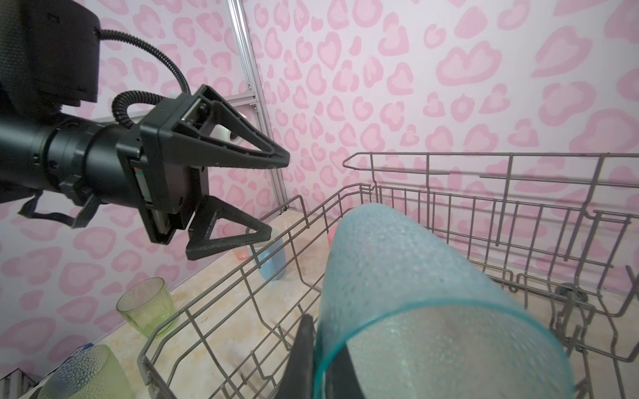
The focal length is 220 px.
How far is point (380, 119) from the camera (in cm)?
55.6
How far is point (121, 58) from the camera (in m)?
0.505
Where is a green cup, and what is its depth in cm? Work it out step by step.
Location: (145, 306)
Endpoints: (132, 287), (165, 320)
Span in the image = sqrt((165 - 132)^2 + (320 - 287)^2) = 47 px
Real span ≈ 9.8 cm
Distance from the camera = focal length * real span / span in the image = 220 * 9.8 / 47 = 45.9 cm
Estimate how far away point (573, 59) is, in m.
0.339
